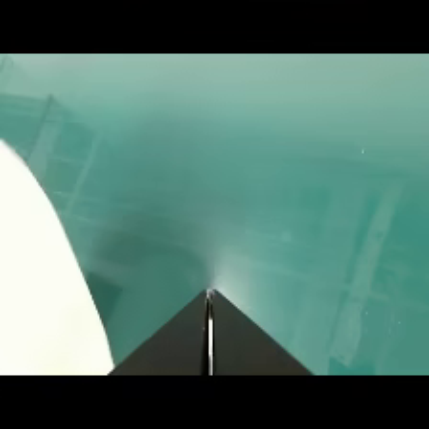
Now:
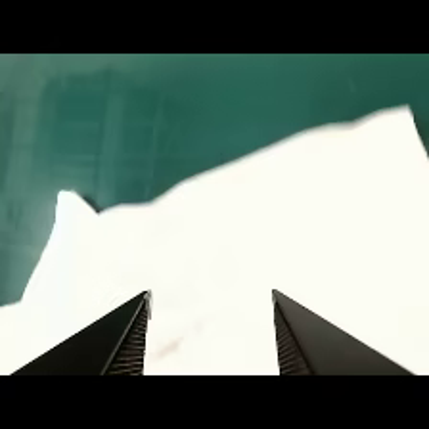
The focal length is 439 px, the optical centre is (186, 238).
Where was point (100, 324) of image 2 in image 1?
on the gripper
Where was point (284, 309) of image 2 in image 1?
on the gripper
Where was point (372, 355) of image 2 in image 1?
on the gripper
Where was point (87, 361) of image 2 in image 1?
on the gripper
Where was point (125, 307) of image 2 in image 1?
on the gripper
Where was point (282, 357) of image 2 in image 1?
on the gripper
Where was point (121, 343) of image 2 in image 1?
on the gripper
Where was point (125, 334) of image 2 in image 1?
on the gripper
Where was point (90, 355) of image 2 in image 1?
on the gripper
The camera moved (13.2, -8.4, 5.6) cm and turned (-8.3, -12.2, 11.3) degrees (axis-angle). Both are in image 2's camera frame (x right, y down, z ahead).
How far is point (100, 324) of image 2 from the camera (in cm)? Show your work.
Same point in image 1: it moves with the camera, so can't triangulate
Estimated depth ≈ 13.4 cm
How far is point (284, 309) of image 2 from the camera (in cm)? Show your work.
Same point in image 1: it moves with the camera, so can't triangulate
Estimated depth ≈ 14.5 cm
